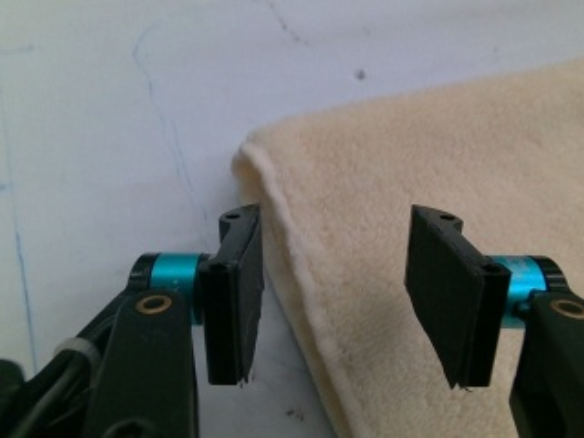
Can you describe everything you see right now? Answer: My two black gripper fingers, with bright blue parts on their mounts, are open in the lower part of the view. Between and beyond them is a soft cream towel with one corner pointing toward the upper left. It lies on a whitish surface marked with thin blue lines and a few dark spots.
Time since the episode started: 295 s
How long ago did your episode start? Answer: 295 seconds ago
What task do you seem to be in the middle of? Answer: Possibly picking up or folding a towel
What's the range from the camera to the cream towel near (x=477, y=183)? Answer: ~15.8 cm
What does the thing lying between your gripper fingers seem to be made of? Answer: Soft, fluffy fabric
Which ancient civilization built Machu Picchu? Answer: The Inca
